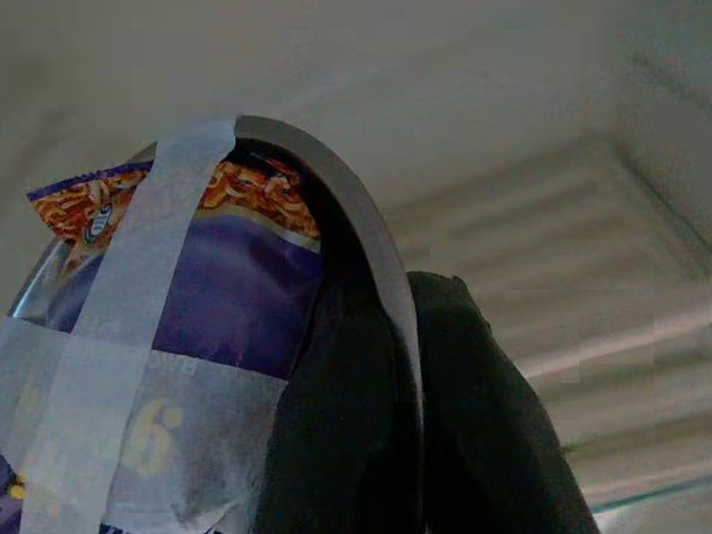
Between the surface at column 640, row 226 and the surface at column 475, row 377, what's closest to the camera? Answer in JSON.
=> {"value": "surface at column 475, row 377"}
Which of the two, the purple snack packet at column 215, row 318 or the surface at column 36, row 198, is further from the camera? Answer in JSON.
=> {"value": "surface at column 36, row 198"}
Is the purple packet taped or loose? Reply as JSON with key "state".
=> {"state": "taped"}
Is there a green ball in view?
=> No, there isn't.
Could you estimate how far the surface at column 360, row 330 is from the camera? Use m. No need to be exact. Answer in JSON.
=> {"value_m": 0.07}
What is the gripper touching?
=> A curved grey rim
